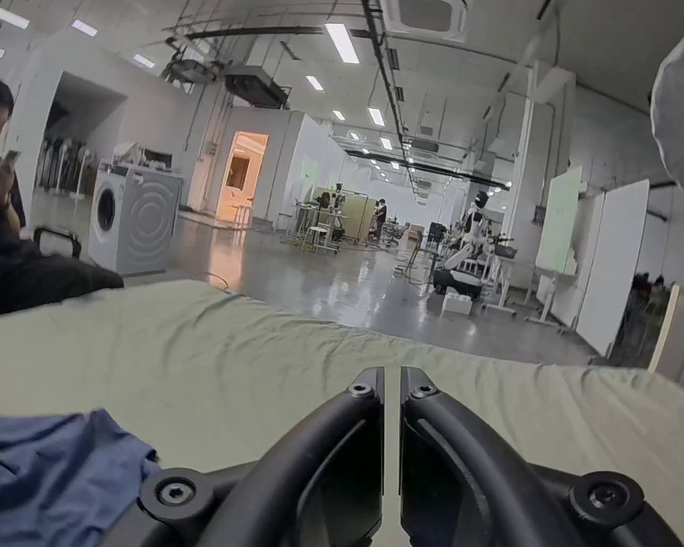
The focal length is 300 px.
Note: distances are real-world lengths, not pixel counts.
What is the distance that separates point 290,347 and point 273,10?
277.50 inches

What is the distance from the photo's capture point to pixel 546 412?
58.0 centimetres

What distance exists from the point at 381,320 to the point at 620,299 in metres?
2.27

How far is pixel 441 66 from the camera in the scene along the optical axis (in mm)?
5730

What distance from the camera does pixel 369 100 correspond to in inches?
274.14

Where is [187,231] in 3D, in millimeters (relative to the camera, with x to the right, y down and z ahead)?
(-2708, -649, 4856)

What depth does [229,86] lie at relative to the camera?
592.9cm

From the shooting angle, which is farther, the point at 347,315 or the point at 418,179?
the point at 418,179

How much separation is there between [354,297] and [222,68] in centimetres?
631.4

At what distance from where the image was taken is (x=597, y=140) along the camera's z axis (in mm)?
5297

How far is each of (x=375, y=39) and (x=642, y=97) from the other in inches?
238.05

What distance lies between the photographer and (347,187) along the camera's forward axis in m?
7.67

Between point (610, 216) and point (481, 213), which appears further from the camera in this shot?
point (481, 213)

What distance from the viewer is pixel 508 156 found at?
624.1 centimetres

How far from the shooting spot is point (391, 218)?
7460 millimetres

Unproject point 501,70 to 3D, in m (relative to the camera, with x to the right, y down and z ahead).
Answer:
(3.422, -4.491, 5.013)

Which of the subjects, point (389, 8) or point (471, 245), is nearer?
point (389, 8)
